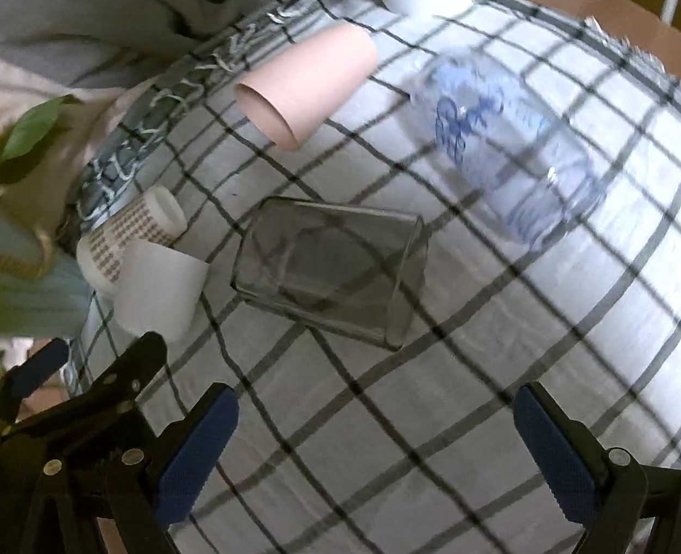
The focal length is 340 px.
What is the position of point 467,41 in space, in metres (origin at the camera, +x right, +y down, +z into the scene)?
(0.113, -0.227, 0.244)

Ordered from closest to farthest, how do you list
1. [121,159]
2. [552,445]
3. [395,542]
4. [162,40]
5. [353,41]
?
[552,445] → [395,542] → [353,41] → [162,40] → [121,159]

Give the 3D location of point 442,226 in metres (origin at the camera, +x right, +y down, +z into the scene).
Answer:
(0.063, -0.031, 0.199)

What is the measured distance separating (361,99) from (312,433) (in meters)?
0.257

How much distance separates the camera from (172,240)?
0.268 meters

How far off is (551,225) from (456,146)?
0.066 metres

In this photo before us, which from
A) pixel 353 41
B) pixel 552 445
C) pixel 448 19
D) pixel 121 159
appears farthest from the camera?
pixel 121 159

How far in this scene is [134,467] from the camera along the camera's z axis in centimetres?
6.1

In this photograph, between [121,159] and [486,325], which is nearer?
[486,325]

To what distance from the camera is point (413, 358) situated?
18.2 centimetres

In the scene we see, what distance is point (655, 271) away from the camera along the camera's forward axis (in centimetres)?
14.0

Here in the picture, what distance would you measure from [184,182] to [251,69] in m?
0.158

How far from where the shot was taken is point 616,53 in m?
0.184

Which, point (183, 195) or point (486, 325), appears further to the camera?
point (183, 195)

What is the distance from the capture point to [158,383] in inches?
9.48

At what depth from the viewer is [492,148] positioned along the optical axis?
14.3 cm

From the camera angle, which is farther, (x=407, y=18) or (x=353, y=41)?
(x=407, y=18)

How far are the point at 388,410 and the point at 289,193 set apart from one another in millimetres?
169

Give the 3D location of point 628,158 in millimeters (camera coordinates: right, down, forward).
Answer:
(205, -90, 164)

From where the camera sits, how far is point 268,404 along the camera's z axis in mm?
203

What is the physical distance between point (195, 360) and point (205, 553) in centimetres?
16.3

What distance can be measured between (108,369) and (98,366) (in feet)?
0.784

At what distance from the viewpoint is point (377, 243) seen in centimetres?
14.9
